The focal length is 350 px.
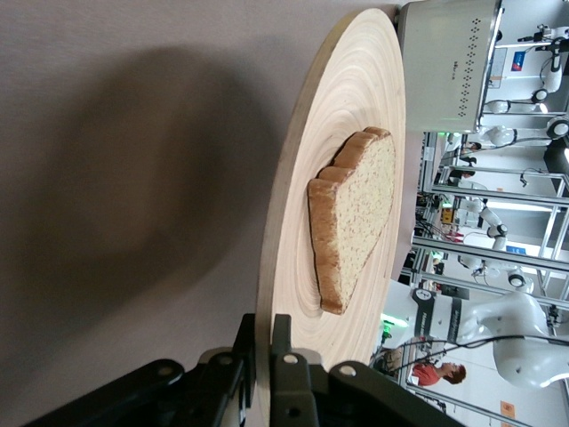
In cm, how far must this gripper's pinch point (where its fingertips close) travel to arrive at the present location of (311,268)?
6.6

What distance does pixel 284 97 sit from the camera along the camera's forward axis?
0.318m

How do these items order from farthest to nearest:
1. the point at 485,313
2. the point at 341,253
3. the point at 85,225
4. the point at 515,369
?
1. the point at 485,313
2. the point at 515,369
3. the point at 341,253
4. the point at 85,225

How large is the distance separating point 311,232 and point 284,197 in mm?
75

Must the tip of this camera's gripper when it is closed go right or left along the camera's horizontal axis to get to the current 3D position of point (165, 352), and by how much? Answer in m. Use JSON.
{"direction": "left", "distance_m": 0.069}

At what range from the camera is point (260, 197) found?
0.300 m

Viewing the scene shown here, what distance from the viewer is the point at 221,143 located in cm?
24.3

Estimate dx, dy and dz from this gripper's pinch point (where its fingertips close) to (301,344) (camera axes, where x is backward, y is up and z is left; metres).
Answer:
(-0.049, -0.017, -0.019)

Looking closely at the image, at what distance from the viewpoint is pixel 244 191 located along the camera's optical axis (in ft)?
0.913

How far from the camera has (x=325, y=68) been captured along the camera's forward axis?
153mm

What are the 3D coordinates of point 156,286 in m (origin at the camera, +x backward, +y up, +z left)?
(-0.210, -0.042, 0.080)

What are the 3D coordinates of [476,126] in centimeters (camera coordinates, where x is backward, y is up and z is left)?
(-64.7, 17.1, -35.7)

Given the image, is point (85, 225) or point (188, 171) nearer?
point (85, 225)

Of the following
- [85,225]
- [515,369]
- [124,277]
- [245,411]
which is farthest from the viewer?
[515,369]

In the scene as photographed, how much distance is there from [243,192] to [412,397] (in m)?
0.204

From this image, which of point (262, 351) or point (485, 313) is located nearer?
point (262, 351)

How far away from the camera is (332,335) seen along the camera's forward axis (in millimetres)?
262

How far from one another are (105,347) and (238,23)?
225 millimetres

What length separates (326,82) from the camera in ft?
0.547

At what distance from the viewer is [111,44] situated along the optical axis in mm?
162

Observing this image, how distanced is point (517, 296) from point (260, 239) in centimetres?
80.8

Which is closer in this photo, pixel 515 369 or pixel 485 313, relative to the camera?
pixel 515 369

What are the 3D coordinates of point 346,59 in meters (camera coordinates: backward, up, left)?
(-0.188, 0.087, -0.032)

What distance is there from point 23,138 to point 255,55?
18.1cm

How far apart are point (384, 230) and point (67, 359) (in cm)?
27.5

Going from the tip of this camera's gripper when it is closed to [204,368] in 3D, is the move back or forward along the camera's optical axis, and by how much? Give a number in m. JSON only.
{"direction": "back", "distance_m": 0.051}

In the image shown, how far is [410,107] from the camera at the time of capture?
2.256 ft
